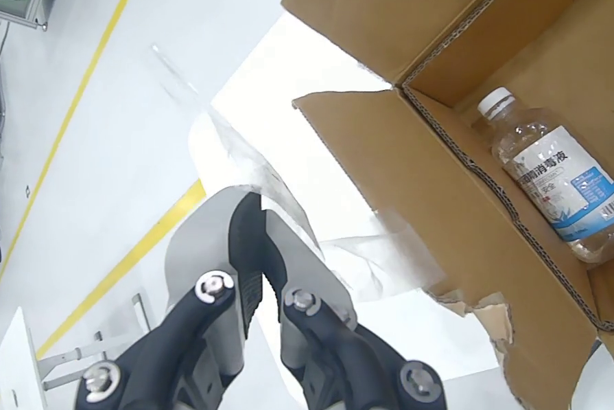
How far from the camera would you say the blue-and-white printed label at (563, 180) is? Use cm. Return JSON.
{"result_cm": 27.3}

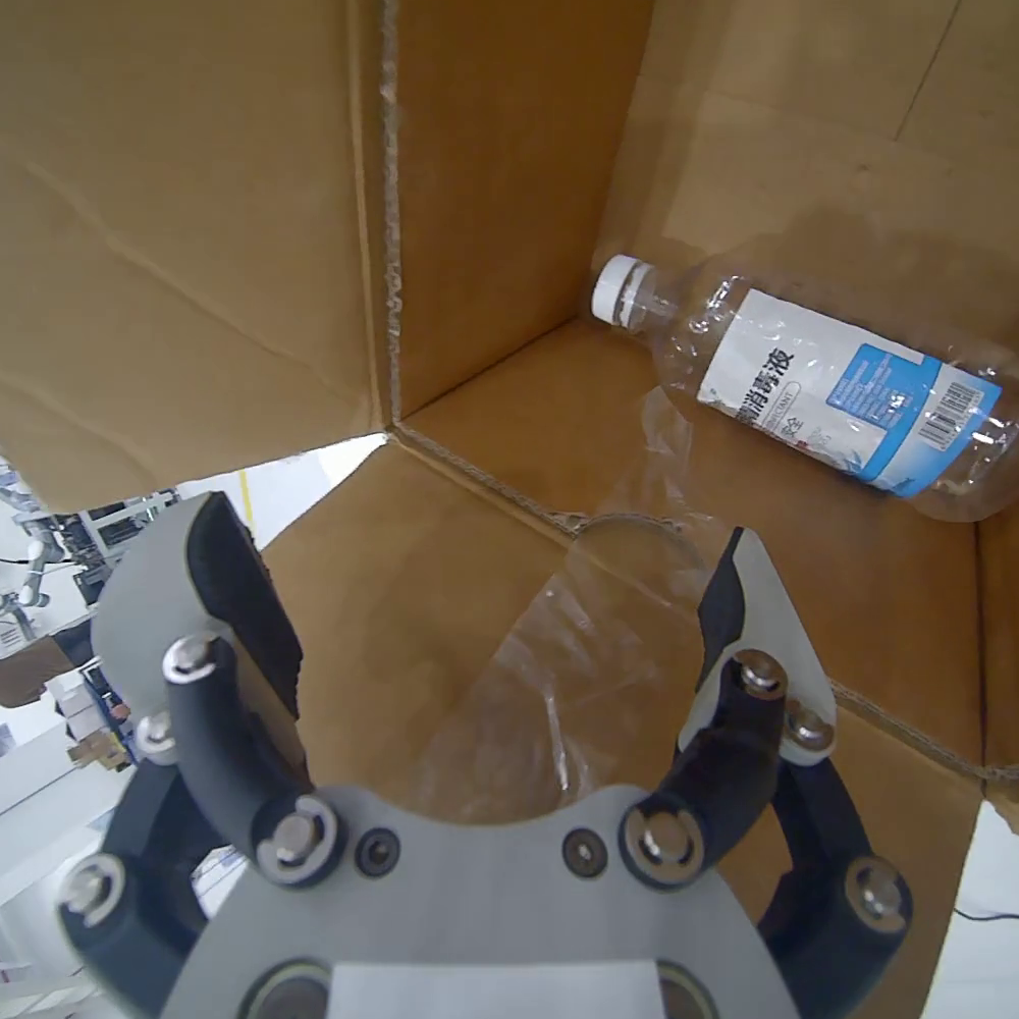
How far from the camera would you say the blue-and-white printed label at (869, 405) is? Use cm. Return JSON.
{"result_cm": 17.8}

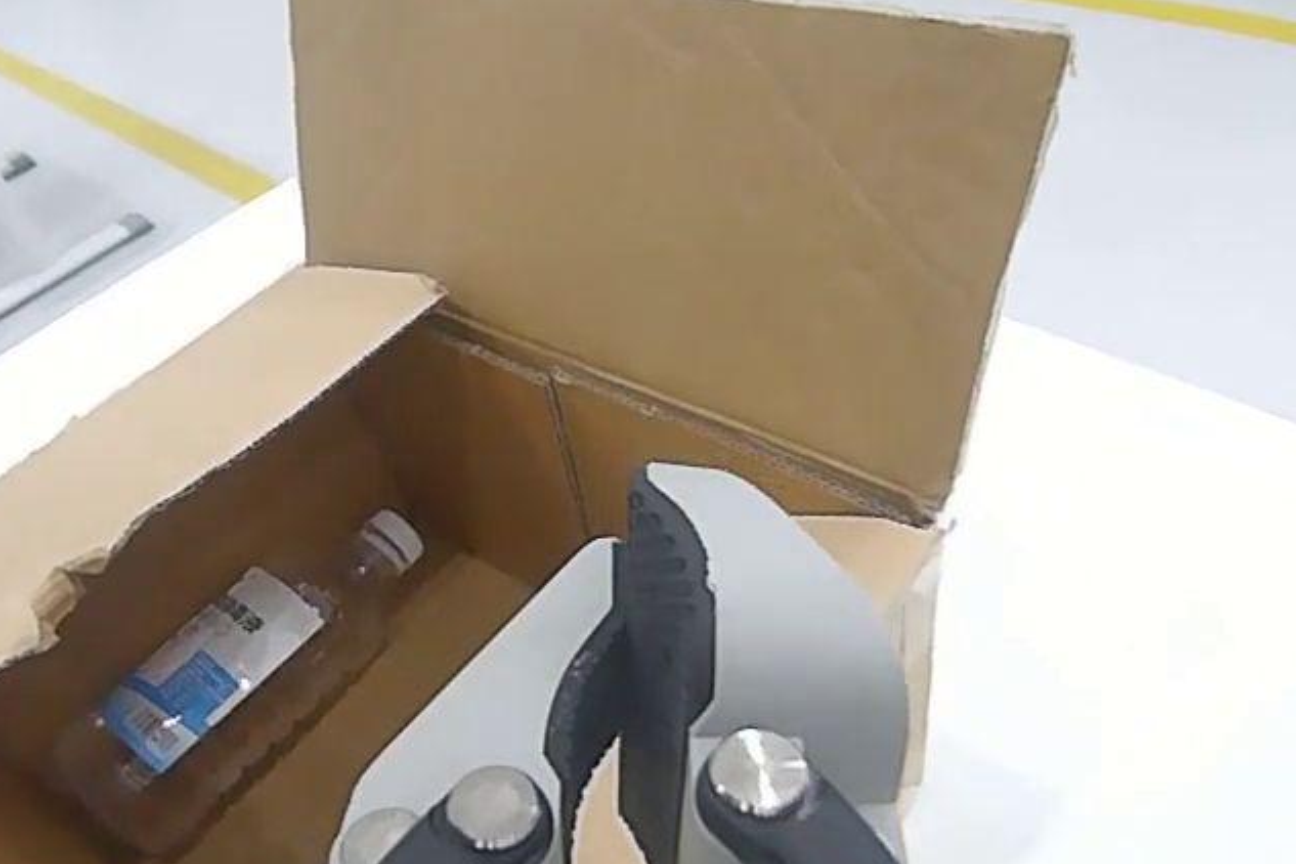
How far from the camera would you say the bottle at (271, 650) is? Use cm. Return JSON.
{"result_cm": 42.3}

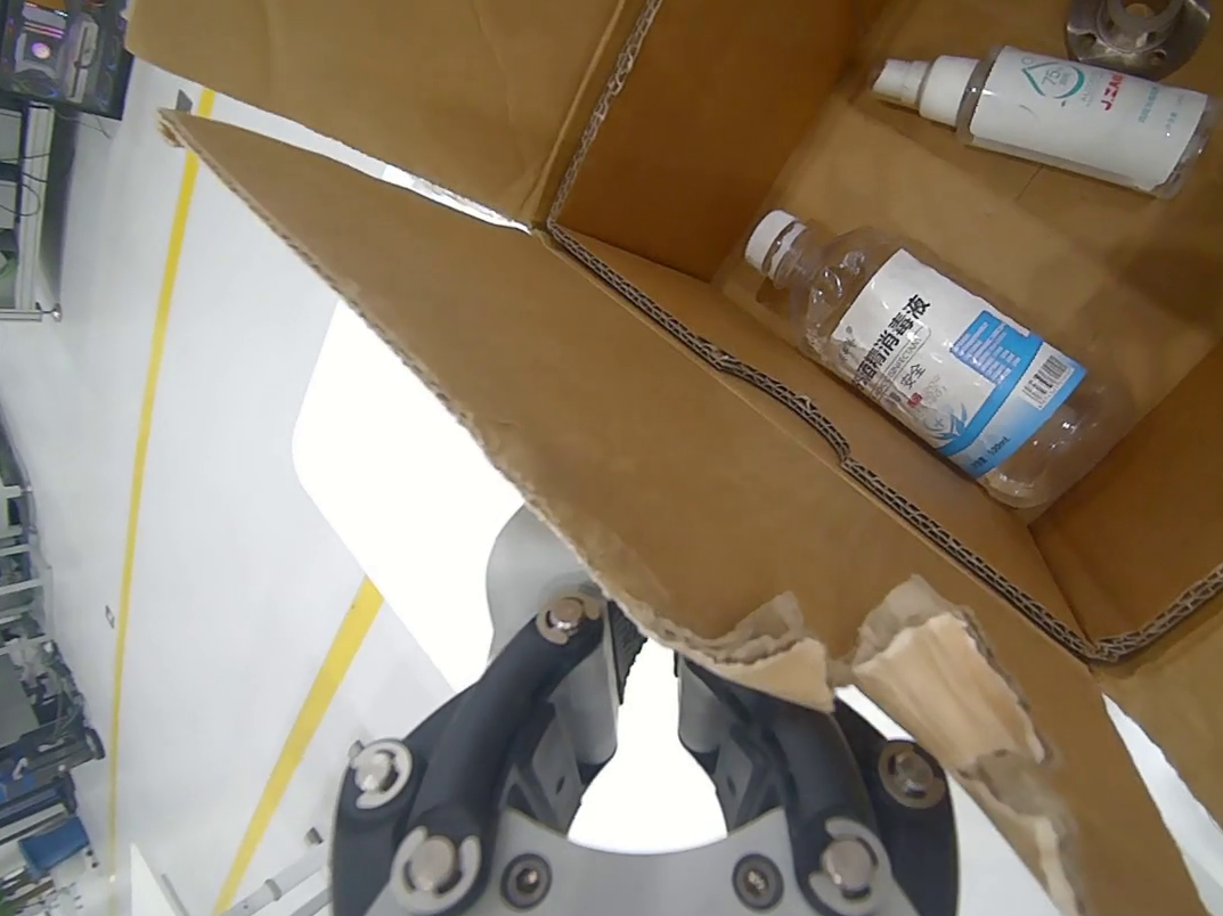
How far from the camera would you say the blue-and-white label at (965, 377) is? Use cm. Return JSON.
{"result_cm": 21.9}

